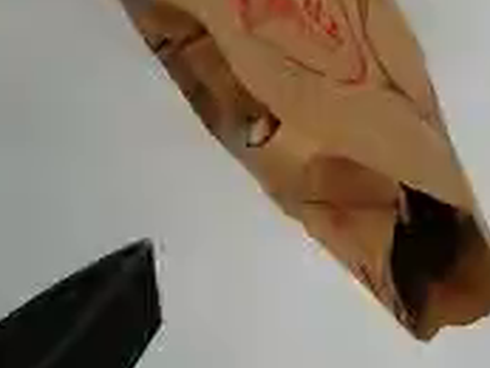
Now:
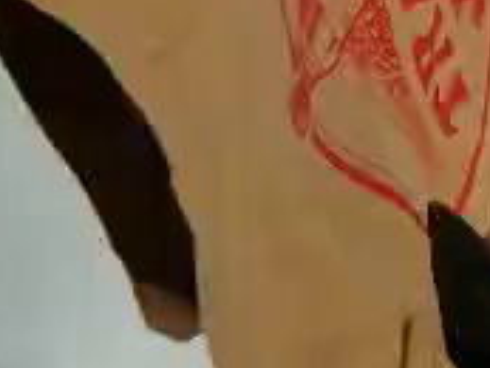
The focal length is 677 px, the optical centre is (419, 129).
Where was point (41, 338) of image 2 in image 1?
hidden
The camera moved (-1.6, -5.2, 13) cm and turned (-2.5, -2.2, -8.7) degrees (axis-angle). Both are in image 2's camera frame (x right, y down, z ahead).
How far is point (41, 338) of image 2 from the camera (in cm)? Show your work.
In image 1: hidden, so can't triangulate
Estimated depth ≈ 52.9 cm
